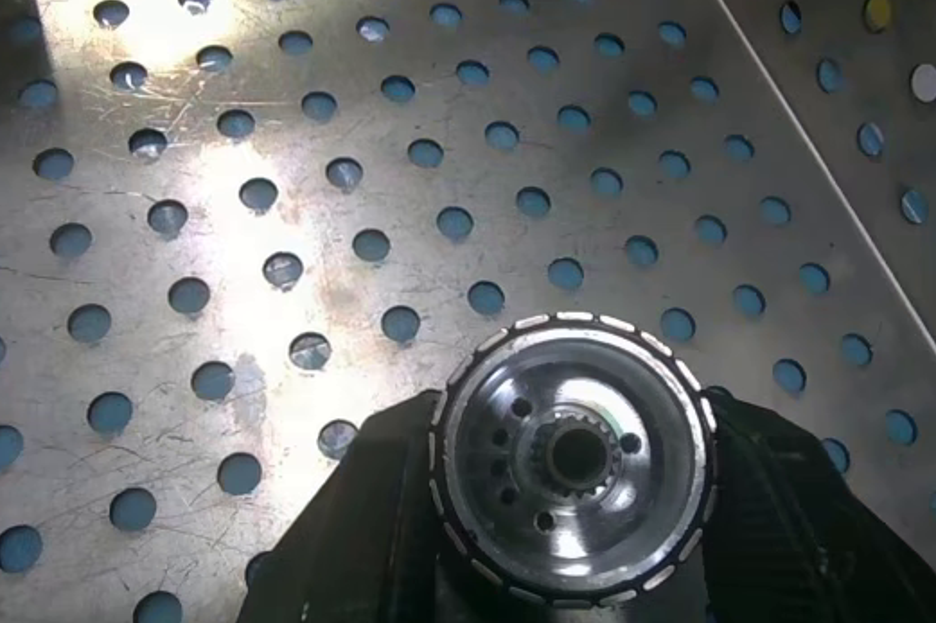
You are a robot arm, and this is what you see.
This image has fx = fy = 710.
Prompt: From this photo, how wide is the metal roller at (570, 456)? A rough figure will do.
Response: approx. 4 cm

